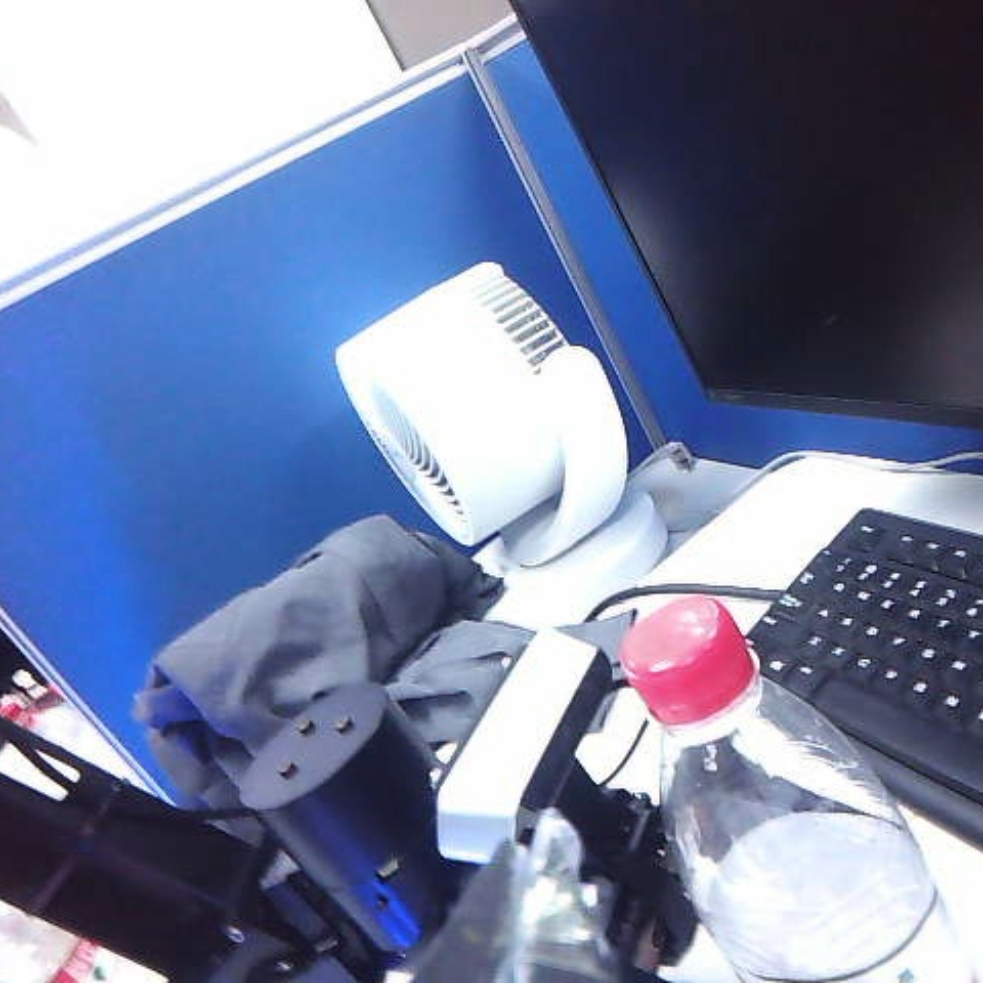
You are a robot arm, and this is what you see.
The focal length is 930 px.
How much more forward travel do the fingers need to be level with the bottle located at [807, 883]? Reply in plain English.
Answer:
The fingertips would draw even with the bottle located at [807, 883] after a forward move of 9.5 centimetres.
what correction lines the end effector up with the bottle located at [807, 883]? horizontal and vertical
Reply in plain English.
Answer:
The lateral and vertical move bringing the gripper in line with the bottle located at [807, 883] is 5.8 centimetres to the right and 13.6 centimetres down.
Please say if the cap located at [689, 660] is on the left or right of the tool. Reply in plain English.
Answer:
From the hand's current position, the cap located at [689, 660] is to the right.
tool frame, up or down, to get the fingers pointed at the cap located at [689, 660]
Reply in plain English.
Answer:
In the gripper's own frame, pointing straight at the cap located at [689, 660] requires the gripper to move down.
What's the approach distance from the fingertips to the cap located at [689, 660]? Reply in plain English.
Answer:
The approach depth from the fingertips to the cap located at [689, 660] is about 12.0 centimetres.
